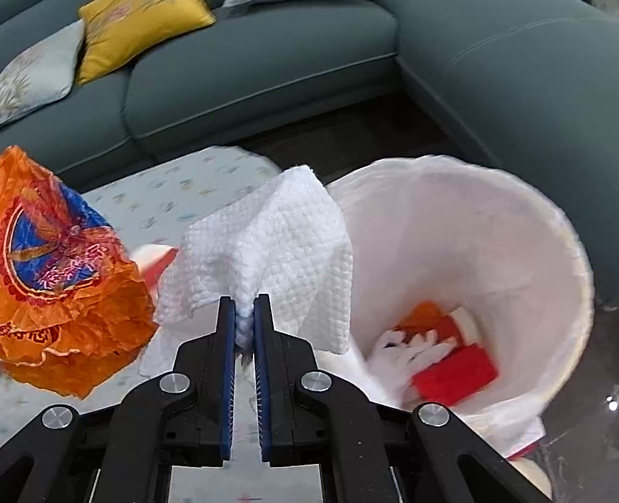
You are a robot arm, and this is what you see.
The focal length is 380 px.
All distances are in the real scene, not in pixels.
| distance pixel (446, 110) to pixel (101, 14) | 102.5 centimeters. |
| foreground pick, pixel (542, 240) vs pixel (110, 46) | Pixel (542, 240). |
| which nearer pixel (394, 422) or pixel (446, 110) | Pixel (394, 422). |
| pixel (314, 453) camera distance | 7.0 centimeters. |
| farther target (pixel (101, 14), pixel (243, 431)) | Pixel (101, 14). |
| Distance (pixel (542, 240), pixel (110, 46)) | 106.6 centimeters. |
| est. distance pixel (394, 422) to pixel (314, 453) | 2.0 centimeters. |
